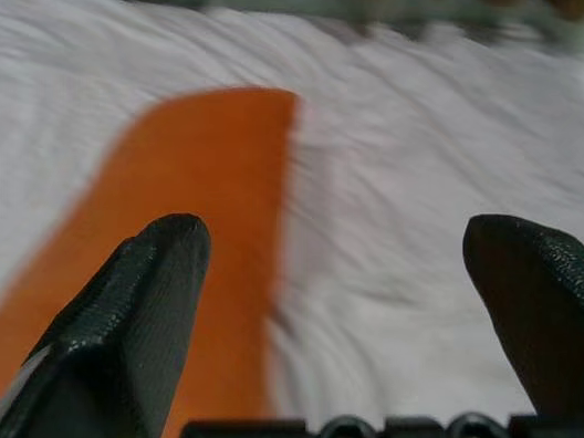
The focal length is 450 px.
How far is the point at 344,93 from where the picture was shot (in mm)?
753

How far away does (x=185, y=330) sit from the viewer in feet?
0.282

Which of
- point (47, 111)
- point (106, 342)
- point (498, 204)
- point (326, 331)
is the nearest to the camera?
point (106, 342)

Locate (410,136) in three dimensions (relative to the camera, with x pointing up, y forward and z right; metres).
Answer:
(0.122, 0.654, 0.176)

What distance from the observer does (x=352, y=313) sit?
0.383 m

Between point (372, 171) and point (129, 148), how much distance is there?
0.998ft

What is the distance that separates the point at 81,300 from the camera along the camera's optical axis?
68 mm

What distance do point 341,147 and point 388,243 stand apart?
7.76 inches

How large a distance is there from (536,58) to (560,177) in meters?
0.400

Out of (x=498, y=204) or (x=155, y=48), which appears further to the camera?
(x=155, y=48)

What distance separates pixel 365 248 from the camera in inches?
19.18

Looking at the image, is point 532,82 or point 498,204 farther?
point 532,82

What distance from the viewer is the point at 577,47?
936mm

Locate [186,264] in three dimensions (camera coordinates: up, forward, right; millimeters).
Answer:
(-9, 88, -20)

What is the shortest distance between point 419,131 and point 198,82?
378 mm

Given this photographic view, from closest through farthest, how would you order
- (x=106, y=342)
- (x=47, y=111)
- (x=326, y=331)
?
(x=106, y=342) < (x=326, y=331) < (x=47, y=111)

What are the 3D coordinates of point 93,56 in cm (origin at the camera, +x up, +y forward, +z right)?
(29.1, 80.5, -35.6)

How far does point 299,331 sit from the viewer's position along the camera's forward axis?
14.02 inches

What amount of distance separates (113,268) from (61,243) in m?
0.309

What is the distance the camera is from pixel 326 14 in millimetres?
962

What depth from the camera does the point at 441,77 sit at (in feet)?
2.589

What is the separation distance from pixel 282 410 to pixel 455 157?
441 millimetres

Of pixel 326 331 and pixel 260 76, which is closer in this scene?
pixel 326 331
